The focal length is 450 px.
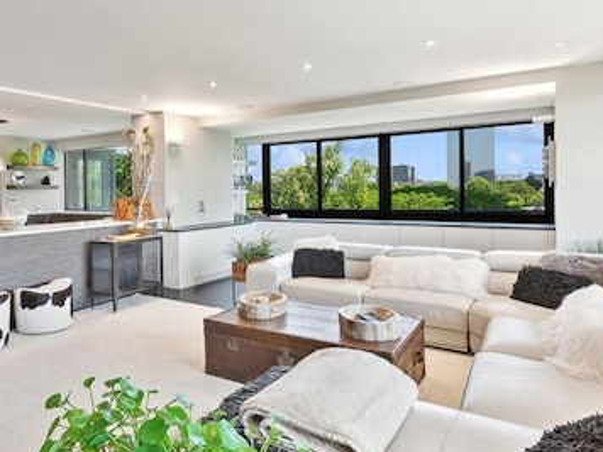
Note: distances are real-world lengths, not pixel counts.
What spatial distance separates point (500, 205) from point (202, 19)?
524cm

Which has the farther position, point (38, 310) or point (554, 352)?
point (38, 310)

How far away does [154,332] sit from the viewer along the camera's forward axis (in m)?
4.12

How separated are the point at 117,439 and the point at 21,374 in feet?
8.67

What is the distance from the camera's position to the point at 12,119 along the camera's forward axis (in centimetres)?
599

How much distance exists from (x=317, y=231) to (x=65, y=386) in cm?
478

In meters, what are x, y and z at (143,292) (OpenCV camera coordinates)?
(-2.02, 0.83, 5.48)

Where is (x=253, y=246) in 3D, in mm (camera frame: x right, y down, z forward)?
(-739, 275, 6442)

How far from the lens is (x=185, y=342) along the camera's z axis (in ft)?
12.8

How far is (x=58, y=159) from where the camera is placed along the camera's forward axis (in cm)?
850

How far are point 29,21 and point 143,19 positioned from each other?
75 centimetres

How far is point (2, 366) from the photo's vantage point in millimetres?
3159

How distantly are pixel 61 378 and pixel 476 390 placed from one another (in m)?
2.62

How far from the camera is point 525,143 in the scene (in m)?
6.65

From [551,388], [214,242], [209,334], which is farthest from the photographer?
[214,242]

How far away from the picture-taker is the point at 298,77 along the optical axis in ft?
15.2

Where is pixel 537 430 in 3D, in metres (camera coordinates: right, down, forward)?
(0.85, 0.76, 1.95)

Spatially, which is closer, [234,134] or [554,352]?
[554,352]

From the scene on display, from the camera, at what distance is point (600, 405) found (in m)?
2.28

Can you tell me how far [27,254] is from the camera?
4206mm

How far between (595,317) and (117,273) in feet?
13.8

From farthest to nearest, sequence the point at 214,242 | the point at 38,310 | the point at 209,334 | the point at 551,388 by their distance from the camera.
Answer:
the point at 214,242 → the point at 38,310 → the point at 209,334 → the point at 551,388

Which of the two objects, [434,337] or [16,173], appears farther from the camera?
[16,173]
